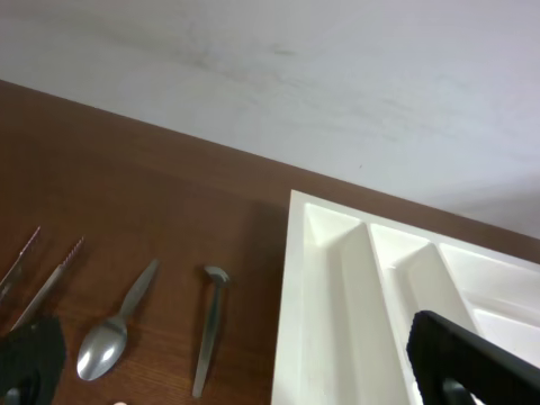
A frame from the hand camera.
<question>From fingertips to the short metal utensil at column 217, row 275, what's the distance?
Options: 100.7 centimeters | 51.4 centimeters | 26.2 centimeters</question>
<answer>26.2 centimeters</answer>
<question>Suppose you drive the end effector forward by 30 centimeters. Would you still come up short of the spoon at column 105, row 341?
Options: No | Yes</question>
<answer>No</answer>
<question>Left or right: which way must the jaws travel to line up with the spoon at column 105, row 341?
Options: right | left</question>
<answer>left</answer>
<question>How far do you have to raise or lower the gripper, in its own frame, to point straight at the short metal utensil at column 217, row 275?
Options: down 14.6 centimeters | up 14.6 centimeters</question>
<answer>down 14.6 centimeters</answer>
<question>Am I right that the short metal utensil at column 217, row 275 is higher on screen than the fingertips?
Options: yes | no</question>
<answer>yes</answer>
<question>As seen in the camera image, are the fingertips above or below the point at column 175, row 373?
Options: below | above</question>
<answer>above</answer>
